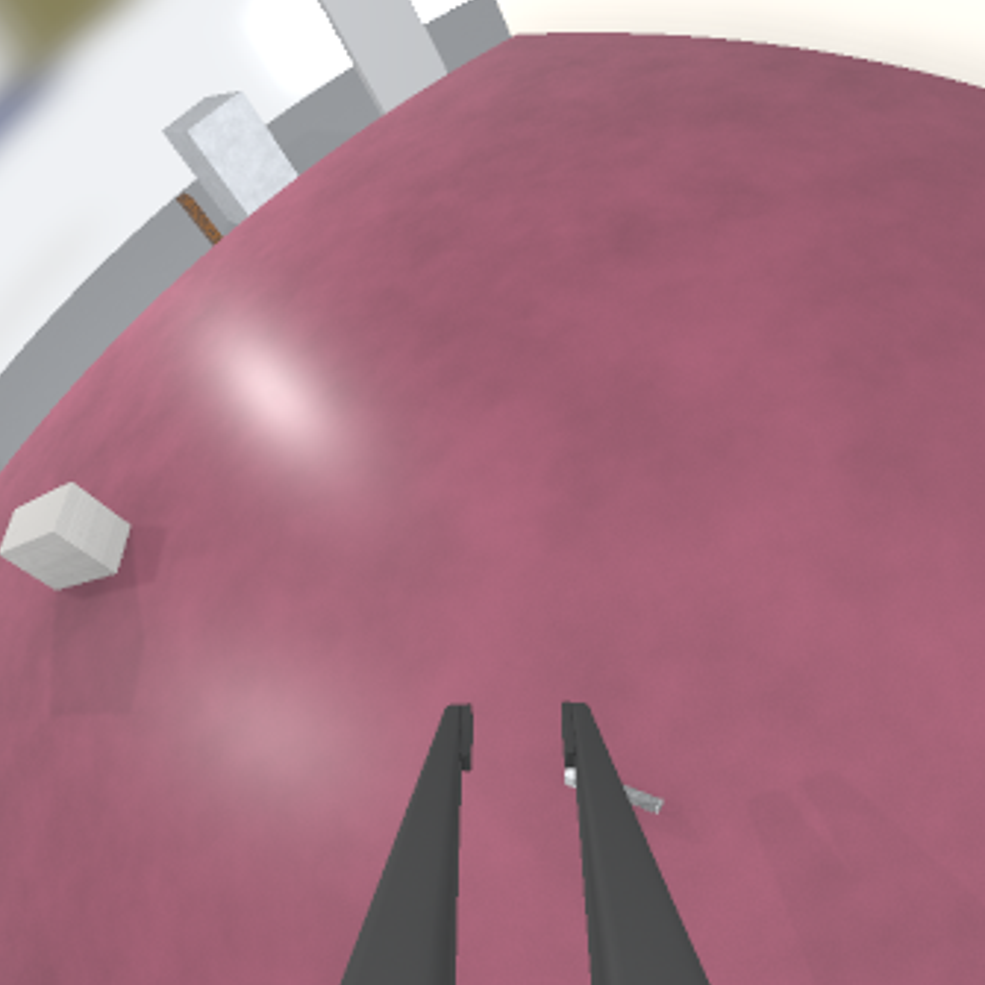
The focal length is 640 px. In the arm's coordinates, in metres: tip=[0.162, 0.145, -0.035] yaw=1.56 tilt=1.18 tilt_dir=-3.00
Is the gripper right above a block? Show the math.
Block: at (66, 539)
Where the gripper would land if lowered straight down: (586, 757)
Offset right in the picture ≈ -0.273 m
Offset up in the picture ≈ 0.113 m
Picture right, in the arm's axes = (cos(yaw), sin(yaw)) = (cos(1.56), sin(1.56)) = (0.011, 1.000)
Picture up, in the arm's axes = (-sin(yaw), cos(yaw)) = (-1.000, 0.011)
Move = offset right × picture right + offset up × picture up = -0.273 × (0.011, 1.000) + 0.113 × (-1.000, 0.011) = (-0.116, -0.272) m
New position = tip + move = (0.162, 0.145) + (-0.116, -0.272) = (0.046, -0.127) m
Distance to move = √((-0.116)² + (-0.272)²) = 0.296 m
Lined up (within 0.02 m)? 0.296 ≥ 0.02, so no
